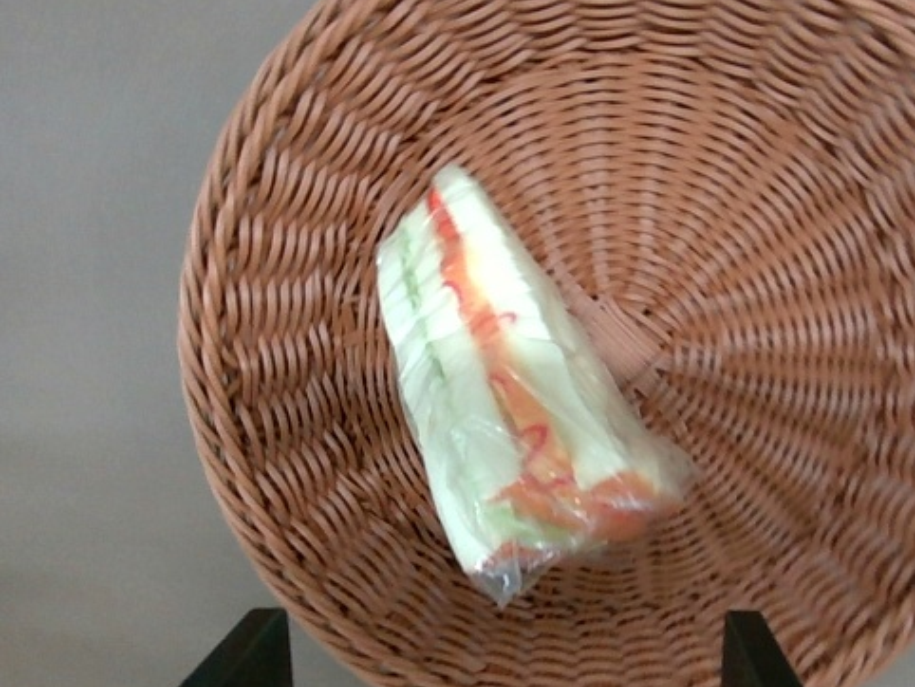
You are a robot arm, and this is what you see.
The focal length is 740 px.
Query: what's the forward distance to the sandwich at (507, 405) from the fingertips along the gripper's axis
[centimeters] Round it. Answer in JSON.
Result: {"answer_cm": 3}
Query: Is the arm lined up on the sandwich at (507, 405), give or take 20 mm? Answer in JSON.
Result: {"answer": false}
